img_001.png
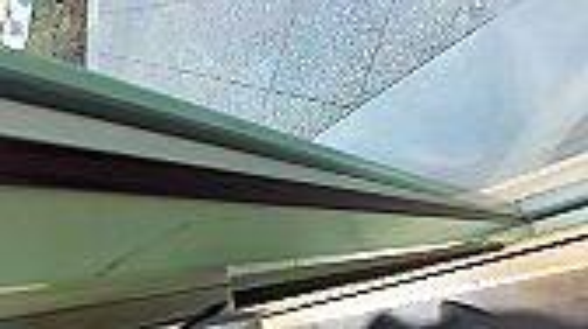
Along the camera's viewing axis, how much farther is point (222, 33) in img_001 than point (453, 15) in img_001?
Approximately 23.3 inches.

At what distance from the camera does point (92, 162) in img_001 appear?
4.9 inches from the camera.

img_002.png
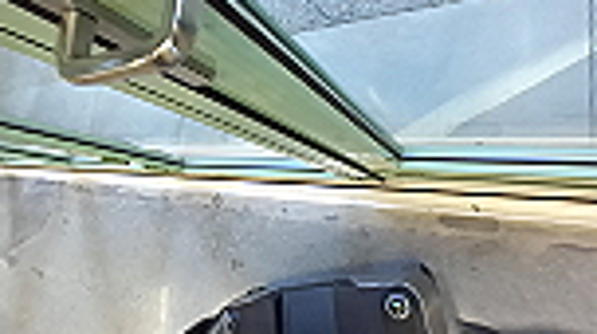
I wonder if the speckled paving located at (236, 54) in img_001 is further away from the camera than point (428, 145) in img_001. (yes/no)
Yes

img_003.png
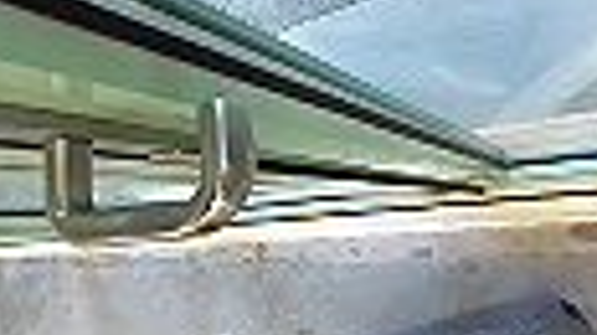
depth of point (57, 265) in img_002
It's about 78.3 inches away.

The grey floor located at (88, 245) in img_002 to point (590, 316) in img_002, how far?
82.9 inches

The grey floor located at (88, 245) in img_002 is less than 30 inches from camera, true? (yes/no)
No

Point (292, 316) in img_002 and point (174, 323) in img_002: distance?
About 29.7 inches, straight-line.

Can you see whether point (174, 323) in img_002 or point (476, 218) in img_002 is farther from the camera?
Point (174, 323) in img_002, I'd say.

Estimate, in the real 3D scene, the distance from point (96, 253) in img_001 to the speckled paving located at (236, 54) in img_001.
Straight line: 57.0 inches.

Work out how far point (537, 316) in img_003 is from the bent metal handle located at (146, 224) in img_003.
The distance is about 36.2 inches.

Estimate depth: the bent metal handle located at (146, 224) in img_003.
Close to 7.9 inches.

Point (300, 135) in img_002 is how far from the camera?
The depth is 25.0 inches.

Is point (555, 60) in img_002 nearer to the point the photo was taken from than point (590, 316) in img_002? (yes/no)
No

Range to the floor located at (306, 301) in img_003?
Maybe 55.1 inches.

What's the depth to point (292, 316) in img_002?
40.2 inches.

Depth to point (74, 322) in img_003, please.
Point (74, 322) in img_003 sits about 81.9 inches away.

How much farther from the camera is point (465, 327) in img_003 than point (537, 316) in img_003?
Point (465, 327) in img_003 is 8.8 inches farther back.

